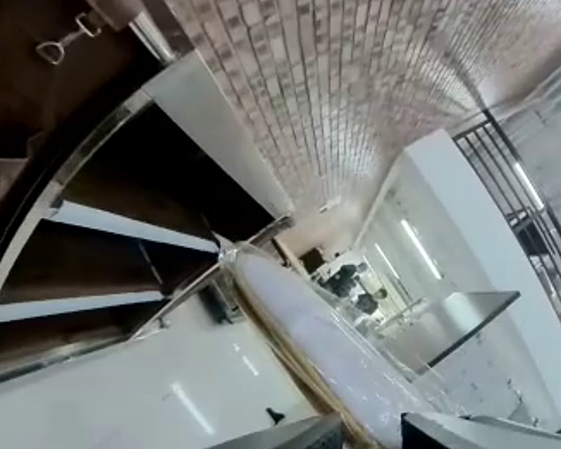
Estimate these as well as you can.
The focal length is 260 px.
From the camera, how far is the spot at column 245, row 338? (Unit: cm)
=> Somewhere near 239.2 centimeters.
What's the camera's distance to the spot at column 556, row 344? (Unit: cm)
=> About 174.4 centimeters.
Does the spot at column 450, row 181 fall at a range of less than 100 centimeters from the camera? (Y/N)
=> N.
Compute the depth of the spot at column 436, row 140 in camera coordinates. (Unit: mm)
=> Maybe 2656 millimeters.
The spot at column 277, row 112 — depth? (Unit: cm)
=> It's 130.2 centimeters away.
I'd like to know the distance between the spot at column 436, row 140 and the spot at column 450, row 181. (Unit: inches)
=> About 21.0 inches.
